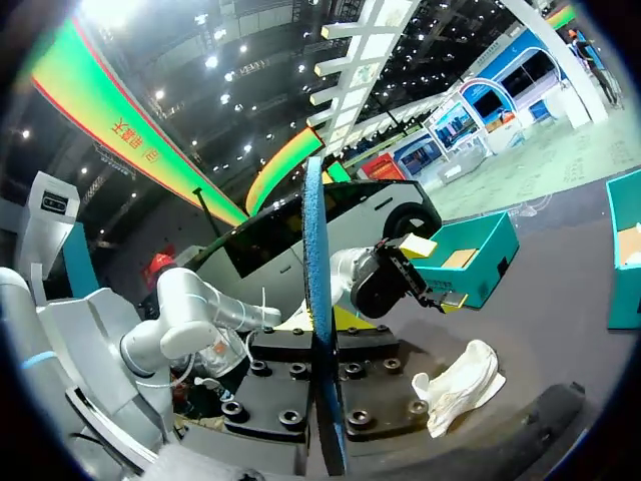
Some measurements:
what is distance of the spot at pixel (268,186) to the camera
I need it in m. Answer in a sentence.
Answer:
The estimated depth of the spot at pixel (268,186) from the camera is 6.68 m.
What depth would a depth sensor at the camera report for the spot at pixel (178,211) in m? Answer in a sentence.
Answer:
From the viewpoint of this photo, the spot at pixel (178,211) is 6.08 m away.
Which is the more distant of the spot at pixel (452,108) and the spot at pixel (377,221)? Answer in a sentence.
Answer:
In this photo, of the spot at pixel (452,108) and the spot at pixel (377,221), the more distant one is the spot at pixel (452,108).
